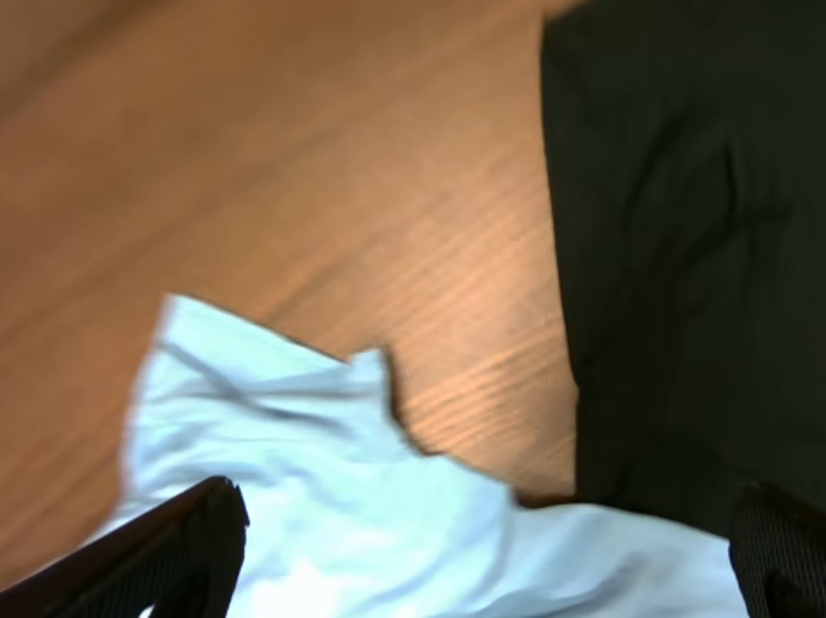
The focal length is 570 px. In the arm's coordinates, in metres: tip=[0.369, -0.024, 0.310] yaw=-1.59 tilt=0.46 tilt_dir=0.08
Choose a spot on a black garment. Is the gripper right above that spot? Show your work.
Black garment: pixel (798, 130)
Spot straight below the gripper: (509, 363)
Error right in the image ~ 0.207 m
Error up in the image ~ 0.170 m
Image right, in the arm's axes = (cos(yaw), sin(yaw)) = (cos(-1.59), sin(-1.59)) = (-0.019, -1.000)
Image up, in the arm's axes = (-sin(yaw), cos(yaw)) = (1.000, -0.019)
Move = error right * image right + error up * image up = 0.207 * (-0.019, -1.000) + 0.170 * (1.000, -0.019) = (0.166, -0.210) m
Goal = tip + move = (0.369, -0.024) + (0.166, -0.210) = (0.535, -0.234) m
Length of the move = sqrt(0.166**2 + (-0.210)**2) = 0.268 m
Lined up (within 0.02 m)? 0.268 >= 0.02, so no
